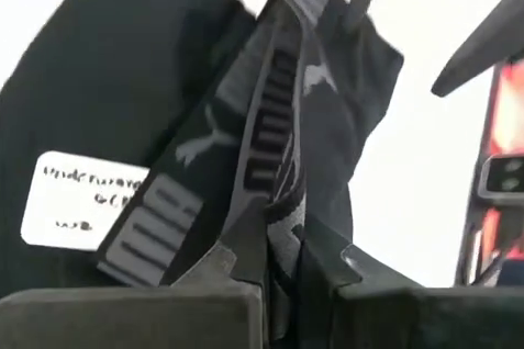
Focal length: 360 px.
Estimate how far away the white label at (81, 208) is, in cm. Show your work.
True size: about 3.8 cm
Edge pixels: (75, 248), (91, 158)
Size in the image = sqrt((91 - 75)^2 + (248 - 158)^2) = 91 px
Depth = focal length * true size / size in the image = 360 * 3.8 / 91 = 15.0 cm
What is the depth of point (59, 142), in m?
0.15
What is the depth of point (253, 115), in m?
0.18
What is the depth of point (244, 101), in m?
0.18
